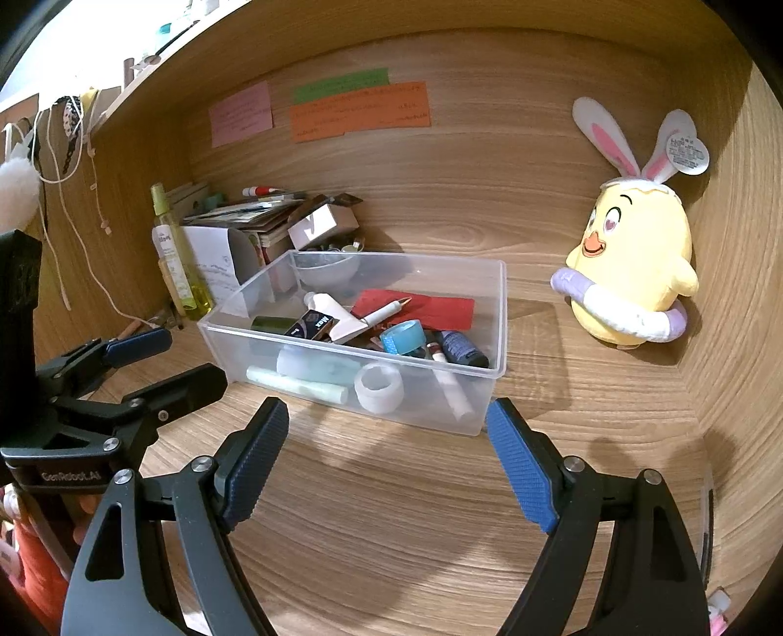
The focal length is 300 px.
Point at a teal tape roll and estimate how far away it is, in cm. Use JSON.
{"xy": [406, 336], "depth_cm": 25.7}
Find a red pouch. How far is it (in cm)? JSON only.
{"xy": [439, 312], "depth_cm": 30.0}
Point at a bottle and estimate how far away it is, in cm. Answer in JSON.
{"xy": [194, 294], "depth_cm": 38.7}
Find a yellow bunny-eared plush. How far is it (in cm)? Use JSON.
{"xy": [634, 248], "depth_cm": 19.2}
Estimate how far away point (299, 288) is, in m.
0.385
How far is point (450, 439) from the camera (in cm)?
21.4
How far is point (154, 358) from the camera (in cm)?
33.5
